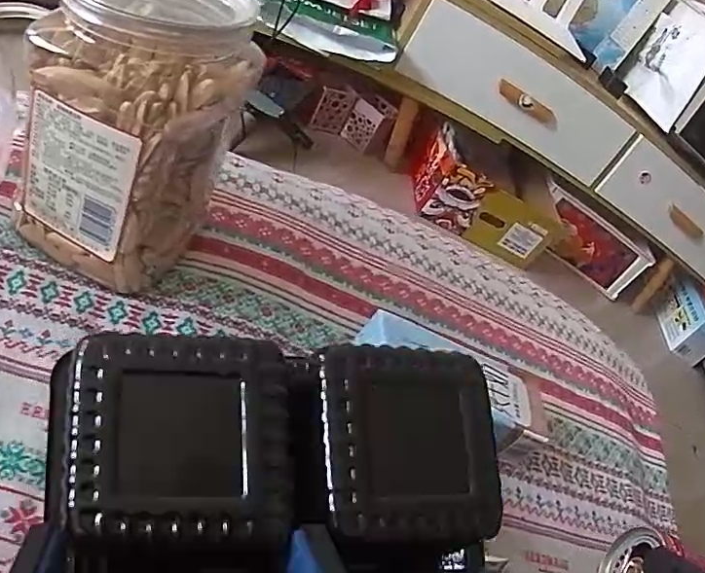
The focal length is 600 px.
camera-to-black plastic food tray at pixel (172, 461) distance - 0.110m.
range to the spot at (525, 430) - 0.330m.
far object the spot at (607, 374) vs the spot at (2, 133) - The spot at (607, 374).
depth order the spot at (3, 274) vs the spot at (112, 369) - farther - The spot at (3, 274).
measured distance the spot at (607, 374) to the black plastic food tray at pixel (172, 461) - 0.467m.
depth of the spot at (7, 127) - 0.279m.
